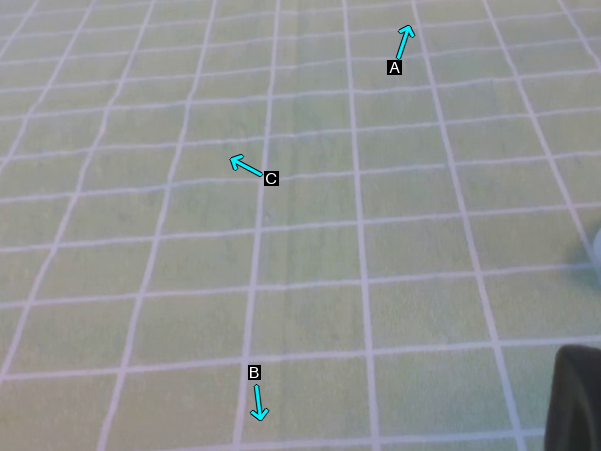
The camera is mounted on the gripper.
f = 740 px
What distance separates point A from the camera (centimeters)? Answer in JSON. {"estimate_cm": 49.1}
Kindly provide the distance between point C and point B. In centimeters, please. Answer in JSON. {"estimate_cm": 16.8}
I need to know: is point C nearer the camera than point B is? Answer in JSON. {"estimate": false}
